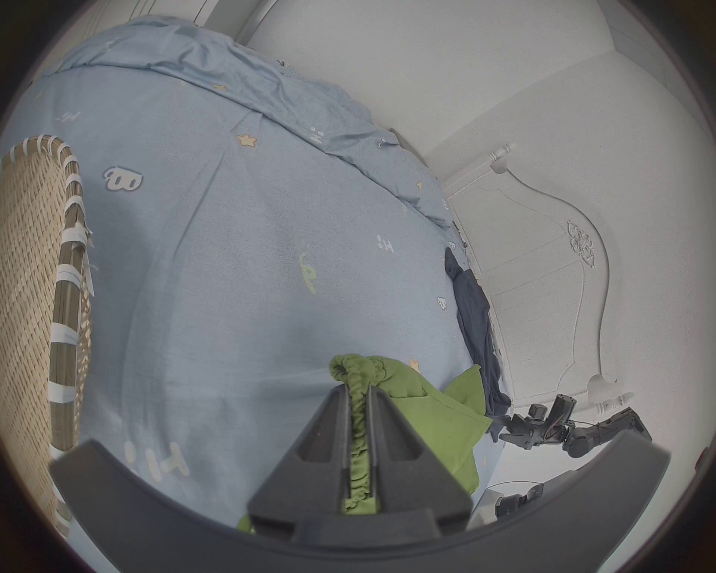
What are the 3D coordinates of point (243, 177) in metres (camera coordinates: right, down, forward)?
(-0.147, -0.140, 0.207)

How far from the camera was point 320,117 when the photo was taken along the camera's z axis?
340 mm

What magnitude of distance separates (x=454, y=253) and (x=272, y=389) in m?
0.821

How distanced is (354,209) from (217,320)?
0.298 metres

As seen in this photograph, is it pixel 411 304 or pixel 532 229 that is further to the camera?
pixel 532 229

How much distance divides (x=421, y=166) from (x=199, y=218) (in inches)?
31.43

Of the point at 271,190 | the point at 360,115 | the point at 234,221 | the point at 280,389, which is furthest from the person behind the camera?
the point at 360,115

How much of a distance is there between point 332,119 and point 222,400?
53.6cm

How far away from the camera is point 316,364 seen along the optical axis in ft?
0.626

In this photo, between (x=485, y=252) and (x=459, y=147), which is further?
(x=459, y=147)

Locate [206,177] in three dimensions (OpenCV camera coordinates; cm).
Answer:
(-17.5, -12.7, 17.1)

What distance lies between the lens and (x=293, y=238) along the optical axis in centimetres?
23.1

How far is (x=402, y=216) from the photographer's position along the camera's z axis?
20.01 inches

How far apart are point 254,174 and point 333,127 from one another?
26.7 cm

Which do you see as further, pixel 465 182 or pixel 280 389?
pixel 465 182

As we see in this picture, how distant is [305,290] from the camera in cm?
21.6

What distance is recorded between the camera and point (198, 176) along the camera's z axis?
164mm

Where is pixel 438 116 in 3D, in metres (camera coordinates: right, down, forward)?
(0.604, -1.275, 1.091)

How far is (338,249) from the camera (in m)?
0.281

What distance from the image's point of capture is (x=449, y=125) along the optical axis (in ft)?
3.783

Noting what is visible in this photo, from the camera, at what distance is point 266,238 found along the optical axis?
0.204 m

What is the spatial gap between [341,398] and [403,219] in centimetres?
49.9

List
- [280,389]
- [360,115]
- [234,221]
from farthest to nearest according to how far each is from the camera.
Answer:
[360,115] > [234,221] > [280,389]
